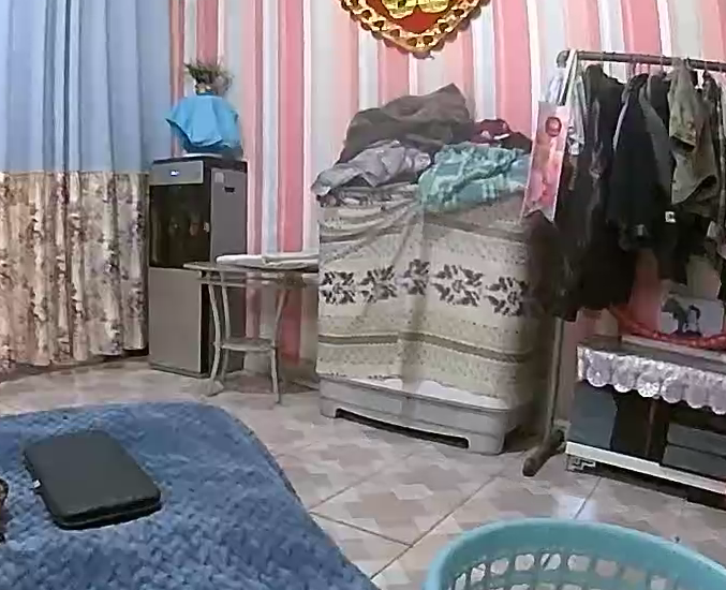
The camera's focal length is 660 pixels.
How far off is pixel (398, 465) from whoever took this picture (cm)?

203.1 cm

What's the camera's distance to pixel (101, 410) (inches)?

24.9 in

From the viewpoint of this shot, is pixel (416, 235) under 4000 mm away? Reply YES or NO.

YES

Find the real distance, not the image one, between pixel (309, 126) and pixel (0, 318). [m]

1.672 m

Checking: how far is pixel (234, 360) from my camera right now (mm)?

3061 mm

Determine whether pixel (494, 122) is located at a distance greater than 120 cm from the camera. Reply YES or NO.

YES

